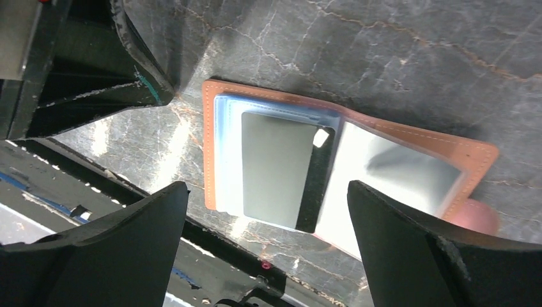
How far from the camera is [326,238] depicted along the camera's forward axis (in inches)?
7.59

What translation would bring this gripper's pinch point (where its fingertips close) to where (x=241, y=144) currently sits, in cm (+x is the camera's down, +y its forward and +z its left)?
(-2.3, 2.2, 1.6)

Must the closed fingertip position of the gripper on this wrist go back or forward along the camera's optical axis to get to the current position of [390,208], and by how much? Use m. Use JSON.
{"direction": "back", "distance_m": 0.048}

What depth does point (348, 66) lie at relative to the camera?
140 mm

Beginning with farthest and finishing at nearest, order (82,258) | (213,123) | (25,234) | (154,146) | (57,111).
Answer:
(25,234) → (154,146) → (213,123) → (57,111) → (82,258)

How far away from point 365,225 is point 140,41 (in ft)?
0.428

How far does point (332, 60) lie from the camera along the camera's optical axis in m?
0.140

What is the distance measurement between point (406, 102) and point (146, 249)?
137 mm

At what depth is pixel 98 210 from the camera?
0.275 meters

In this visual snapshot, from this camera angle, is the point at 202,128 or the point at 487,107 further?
the point at 202,128

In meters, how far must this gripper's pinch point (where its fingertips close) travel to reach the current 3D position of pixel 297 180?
0.030

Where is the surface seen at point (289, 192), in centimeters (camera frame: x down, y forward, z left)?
(2.4, 18.0, -1.3)

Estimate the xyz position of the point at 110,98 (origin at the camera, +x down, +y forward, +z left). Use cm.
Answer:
(-2.8, 14.0, 8.1)

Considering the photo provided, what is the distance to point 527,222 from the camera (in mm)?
161

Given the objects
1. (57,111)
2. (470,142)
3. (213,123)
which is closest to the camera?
(57,111)

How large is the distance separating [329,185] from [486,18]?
0.108 m

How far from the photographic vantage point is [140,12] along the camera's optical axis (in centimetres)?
15.2

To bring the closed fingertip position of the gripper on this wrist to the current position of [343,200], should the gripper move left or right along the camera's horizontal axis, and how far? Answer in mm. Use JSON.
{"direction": "right", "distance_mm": 47}

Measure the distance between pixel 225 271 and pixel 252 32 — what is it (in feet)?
0.734

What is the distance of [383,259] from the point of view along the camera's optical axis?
0.344ft

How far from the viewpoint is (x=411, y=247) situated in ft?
0.276

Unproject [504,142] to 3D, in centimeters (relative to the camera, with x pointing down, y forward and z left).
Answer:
(-0.6, 14.0, -12.0)

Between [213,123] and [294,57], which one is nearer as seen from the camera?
[294,57]

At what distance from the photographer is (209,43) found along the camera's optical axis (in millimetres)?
152

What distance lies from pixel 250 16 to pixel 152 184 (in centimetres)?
16.0

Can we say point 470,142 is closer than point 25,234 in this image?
Yes

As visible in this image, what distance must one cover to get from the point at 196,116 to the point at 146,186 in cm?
9.4
